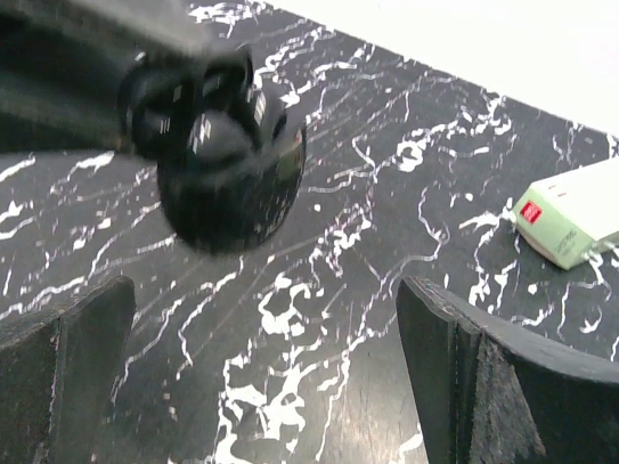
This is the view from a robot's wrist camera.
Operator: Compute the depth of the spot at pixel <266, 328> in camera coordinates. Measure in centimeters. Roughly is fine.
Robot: approximately 25 cm
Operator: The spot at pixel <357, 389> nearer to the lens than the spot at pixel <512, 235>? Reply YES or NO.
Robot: YES
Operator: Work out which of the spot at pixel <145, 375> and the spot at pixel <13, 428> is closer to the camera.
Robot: the spot at pixel <13, 428>
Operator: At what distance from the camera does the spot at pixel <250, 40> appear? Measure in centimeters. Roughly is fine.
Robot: approximately 51 cm
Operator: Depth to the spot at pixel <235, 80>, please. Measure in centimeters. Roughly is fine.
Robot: approximately 11 cm
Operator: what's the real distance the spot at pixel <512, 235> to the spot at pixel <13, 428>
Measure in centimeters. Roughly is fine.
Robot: approximately 33 cm
